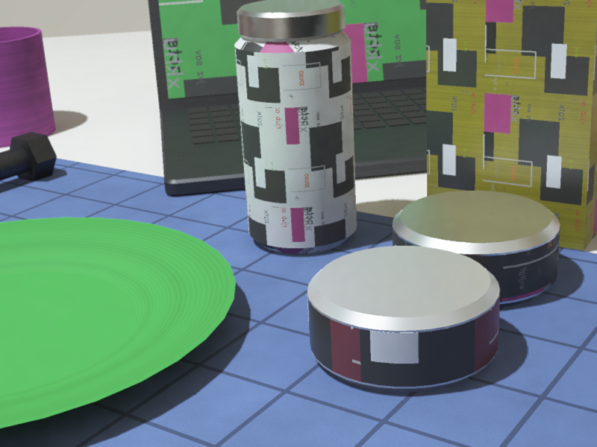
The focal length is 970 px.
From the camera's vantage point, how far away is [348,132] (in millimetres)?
541

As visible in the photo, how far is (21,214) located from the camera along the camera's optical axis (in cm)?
64.3

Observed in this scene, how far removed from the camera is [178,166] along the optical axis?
2.248 feet

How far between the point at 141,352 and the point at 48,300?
3.85 inches

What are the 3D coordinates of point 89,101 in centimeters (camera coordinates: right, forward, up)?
(-20.3, 94.2, 11.8)

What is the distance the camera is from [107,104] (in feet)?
3.041

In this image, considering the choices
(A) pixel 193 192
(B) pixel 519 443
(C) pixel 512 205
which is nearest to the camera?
(B) pixel 519 443

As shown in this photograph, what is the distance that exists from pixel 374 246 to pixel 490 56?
0.409ft

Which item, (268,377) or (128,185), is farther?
(128,185)

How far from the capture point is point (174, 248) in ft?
1.752

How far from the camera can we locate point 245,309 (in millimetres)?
491

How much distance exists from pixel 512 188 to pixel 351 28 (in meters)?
0.355

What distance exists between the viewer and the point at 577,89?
0.508 metres

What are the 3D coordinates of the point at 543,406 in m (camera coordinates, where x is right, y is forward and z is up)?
(0.099, 0.393, -0.074)

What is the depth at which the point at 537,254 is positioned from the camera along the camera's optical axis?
47.1 centimetres

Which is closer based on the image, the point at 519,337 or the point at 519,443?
the point at 519,443

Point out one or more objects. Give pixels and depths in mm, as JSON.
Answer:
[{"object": "jar", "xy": [297, 124], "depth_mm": 522}, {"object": "can", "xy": [489, 237], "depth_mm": 472}]

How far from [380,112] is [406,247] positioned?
1.123 ft
